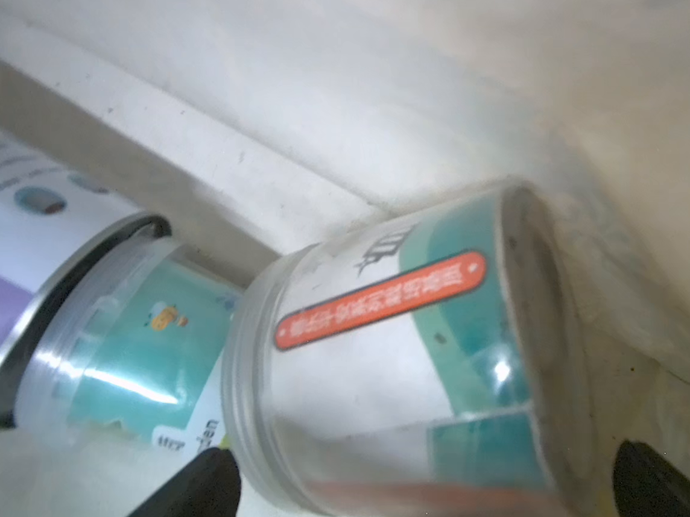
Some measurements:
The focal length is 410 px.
what is distance of pixel <165, 405> to the camera
Report lengths in centimetres. No need to be exact. -> 14 centimetres
Verify: pixel <227, 313> has smaller depth from the camera than pixel <136, 473>. Return a boolean. -> true
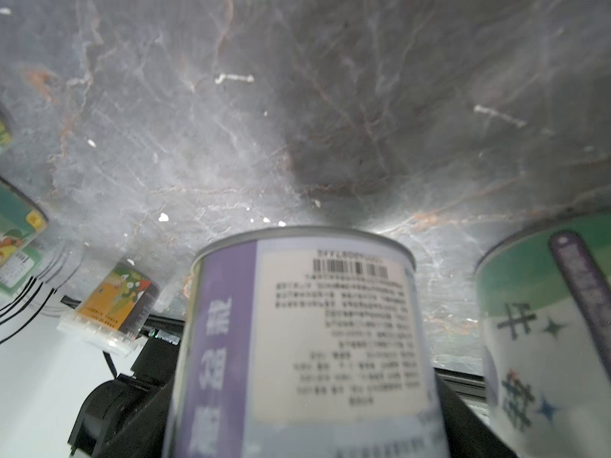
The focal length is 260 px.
what is distance of pixel <491, 110> to the camera
Report lengths in centimetres. No need to be exact. -> 7 centimetres
Verify: pixel <57, 365> has smaller depth from the camera than pixel <383, 99>. Return a boolean. -> false
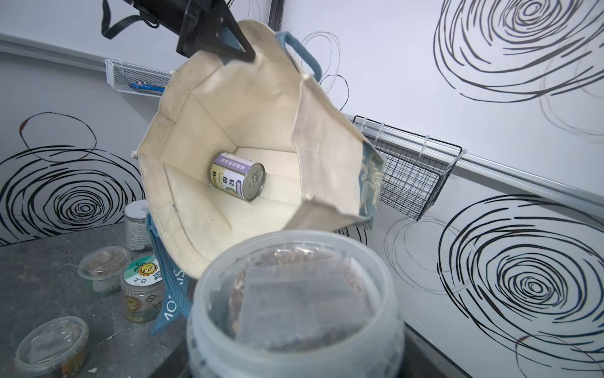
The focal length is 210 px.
what is distance of pixel <114, 66> to the camera
Report lengths in centimetres. No need to be exact. -> 47 centimetres
Verify: pixel <112, 206> has smaller depth from the camera than pixel <158, 70>. Return a boolean. -> false
